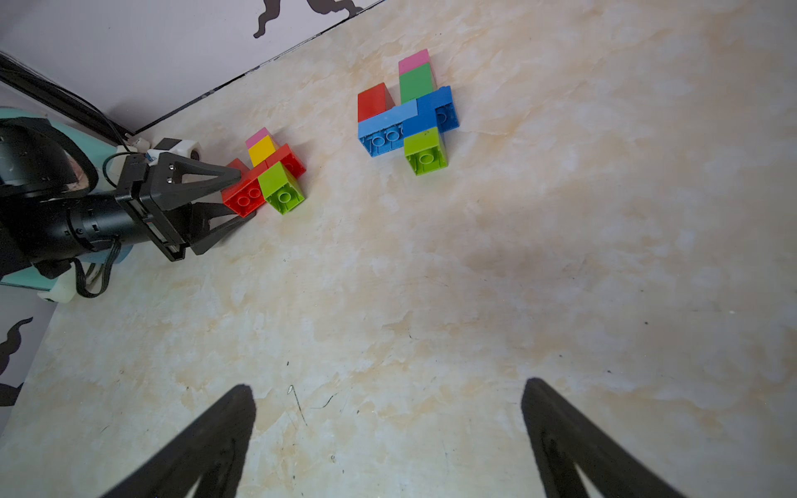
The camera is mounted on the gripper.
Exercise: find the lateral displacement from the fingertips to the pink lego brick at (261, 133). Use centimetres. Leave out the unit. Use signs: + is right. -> -16.5
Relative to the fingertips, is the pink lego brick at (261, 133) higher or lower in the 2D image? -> higher
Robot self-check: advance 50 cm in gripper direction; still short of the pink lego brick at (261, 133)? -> no
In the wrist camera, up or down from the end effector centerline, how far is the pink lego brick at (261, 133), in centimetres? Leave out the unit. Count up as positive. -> 4.1
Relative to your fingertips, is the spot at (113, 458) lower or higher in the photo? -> lower
